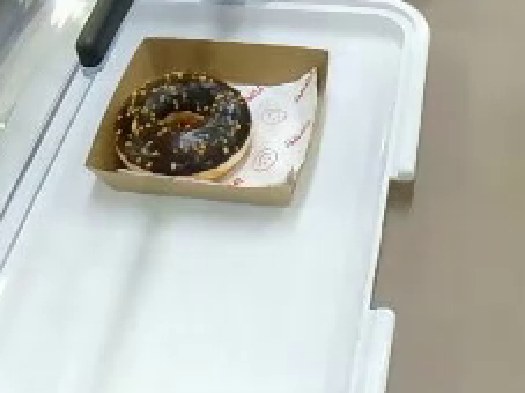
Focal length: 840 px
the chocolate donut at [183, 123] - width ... 9.3 cm.
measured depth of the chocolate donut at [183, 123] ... 56.1 cm.
